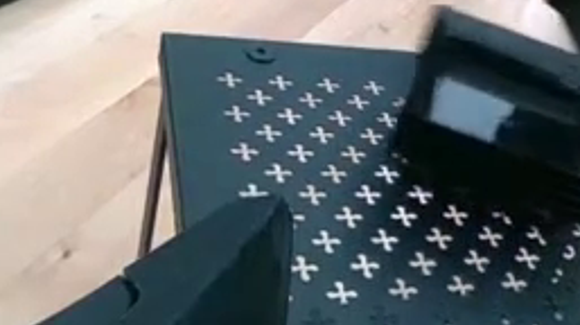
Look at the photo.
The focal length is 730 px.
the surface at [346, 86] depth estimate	0.240m
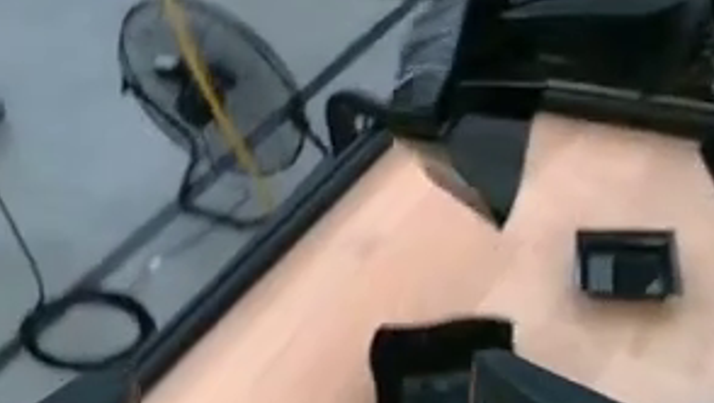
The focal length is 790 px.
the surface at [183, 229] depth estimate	2.160m
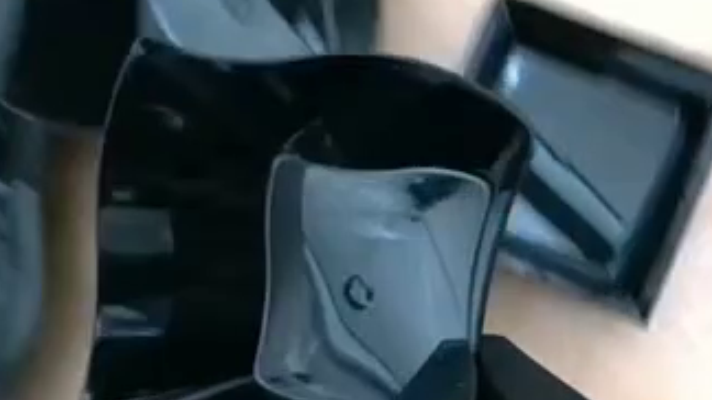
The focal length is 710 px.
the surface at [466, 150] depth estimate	0.120m
